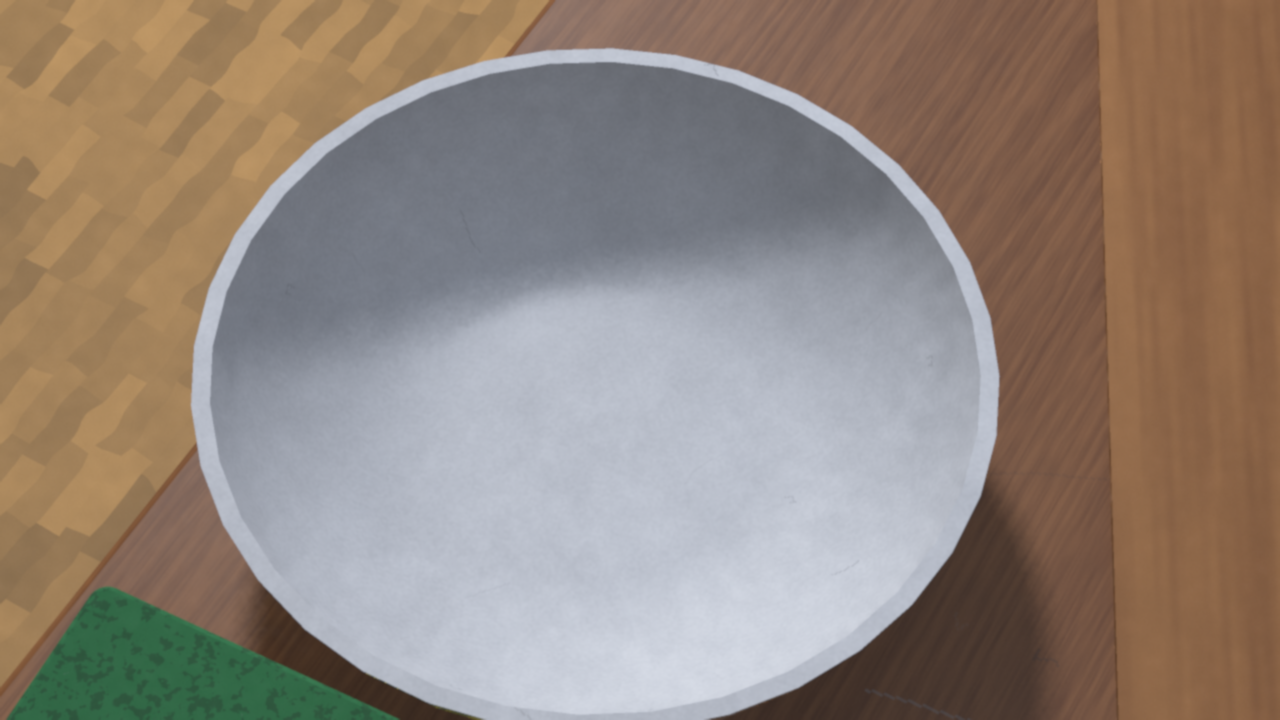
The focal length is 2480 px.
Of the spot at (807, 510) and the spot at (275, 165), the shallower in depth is the spot at (807, 510).
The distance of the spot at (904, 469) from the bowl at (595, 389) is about two inches.
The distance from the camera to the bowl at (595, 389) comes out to seventeen inches.
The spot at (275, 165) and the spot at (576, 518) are forty inches apart.
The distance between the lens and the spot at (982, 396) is sixteen inches.
